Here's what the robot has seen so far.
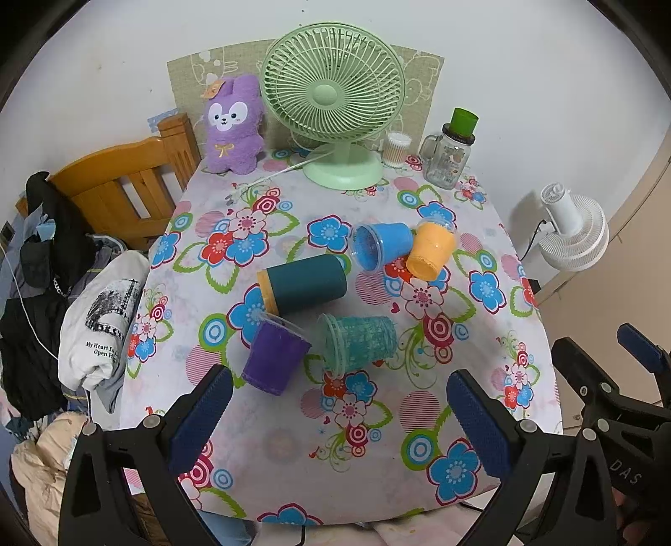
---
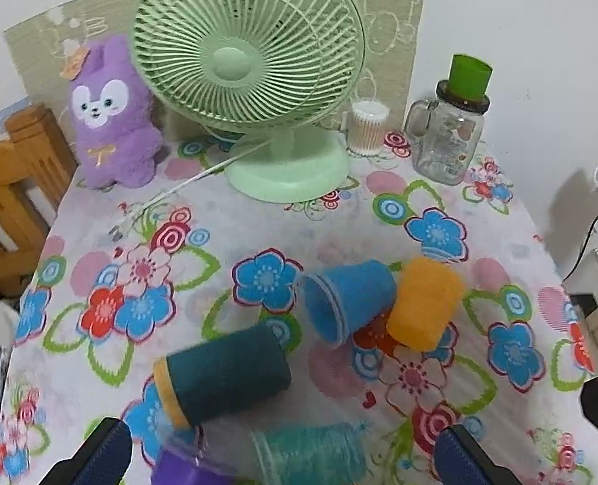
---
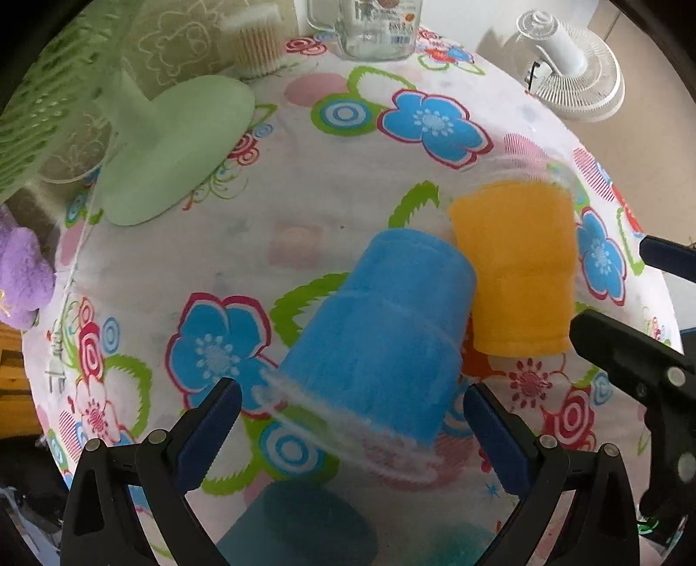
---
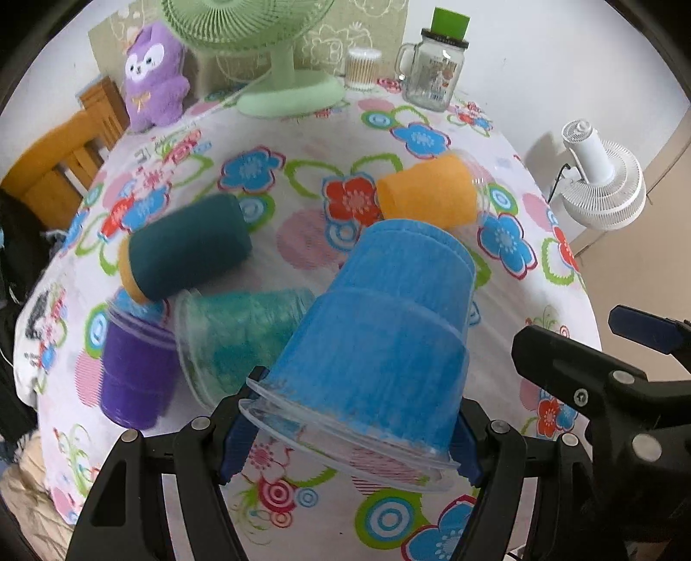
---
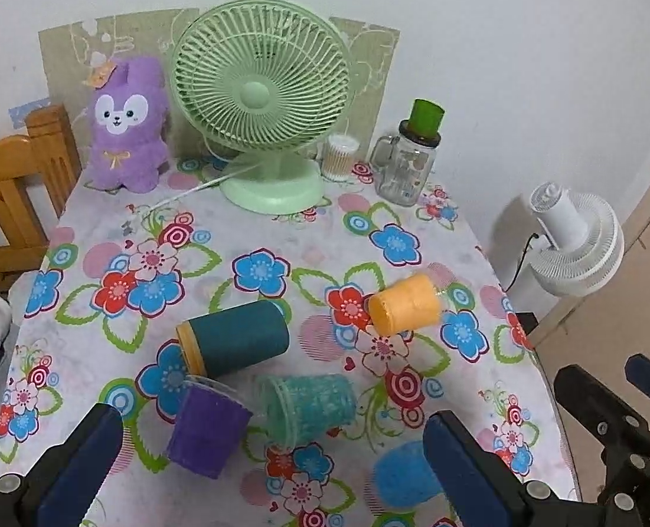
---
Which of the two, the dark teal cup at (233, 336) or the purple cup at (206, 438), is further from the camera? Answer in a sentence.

As for the dark teal cup at (233, 336) and the purple cup at (206, 438), the farther away is the dark teal cup.

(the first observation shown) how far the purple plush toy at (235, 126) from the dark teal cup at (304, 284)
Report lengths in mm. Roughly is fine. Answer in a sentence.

From the purple plush toy at (235, 126) to the dark teal cup at (304, 284) it is 372 millimeters.

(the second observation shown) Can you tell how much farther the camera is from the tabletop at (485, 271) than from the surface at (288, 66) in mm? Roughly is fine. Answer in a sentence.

The depth offset of the tabletop at (485, 271) relative to the surface at (288, 66) is 125 millimeters.

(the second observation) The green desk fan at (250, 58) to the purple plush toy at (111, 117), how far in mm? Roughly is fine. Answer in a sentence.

Between the green desk fan at (250, 58) and the purple plush toy at (111, 117), the distance is 254 millimeters.

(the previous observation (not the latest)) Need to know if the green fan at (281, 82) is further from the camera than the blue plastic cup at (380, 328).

yes

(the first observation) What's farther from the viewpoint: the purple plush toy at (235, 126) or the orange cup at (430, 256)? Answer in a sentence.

Out of the purple plush toy at (235, 126) and the orange cup at (430, 256), the one further from the camera is the purple plush toy.

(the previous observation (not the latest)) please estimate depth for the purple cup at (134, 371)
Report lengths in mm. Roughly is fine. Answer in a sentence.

Measured from the camera, the purple cup at (134, 371) is 122 millimeters away.

